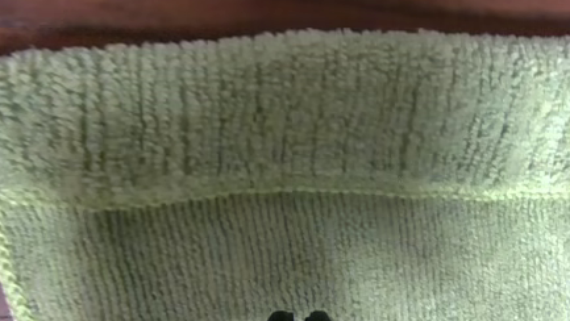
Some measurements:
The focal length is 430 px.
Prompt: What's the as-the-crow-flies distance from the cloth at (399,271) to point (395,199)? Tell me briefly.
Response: roughly 0.019 m

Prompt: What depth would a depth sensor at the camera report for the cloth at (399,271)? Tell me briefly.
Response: 0.109 m or so.

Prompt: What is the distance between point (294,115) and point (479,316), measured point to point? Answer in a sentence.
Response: My estimate is 0.076 m.

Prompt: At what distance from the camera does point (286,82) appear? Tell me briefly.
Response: Somewhere near 0.090 m.

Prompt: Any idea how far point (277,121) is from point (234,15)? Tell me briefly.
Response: 0.029 m or so.

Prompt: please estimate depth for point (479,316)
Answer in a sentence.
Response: It's roughly 0.113 m from the lens.

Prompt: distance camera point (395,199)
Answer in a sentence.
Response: It's about 0.106 m away.

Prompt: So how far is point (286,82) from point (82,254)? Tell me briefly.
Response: Looks like 0.058 m.

